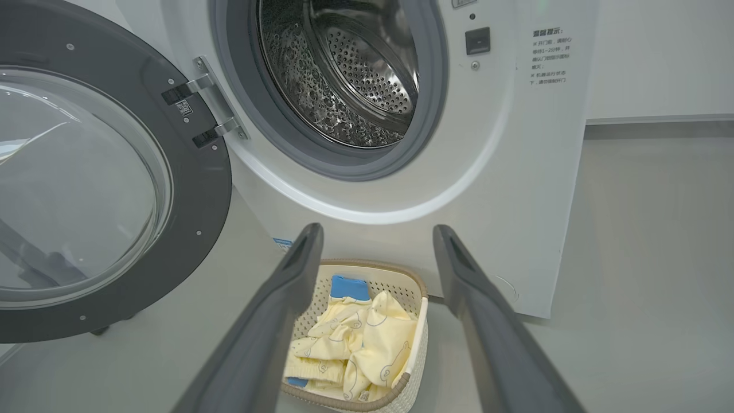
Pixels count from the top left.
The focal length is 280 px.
Distance of the spot at (98, 282) from the lens? Answer: ~399 mm.
does the spot at (436, 296) sit closer to the lens than the spot at (108, 81) does
Reply YES or NO. Answer: NO.
What's the front-to-back distance from the spot at (404, 330) to the spot at (649, 37), relative to the camera? Answer: ~190 mm.
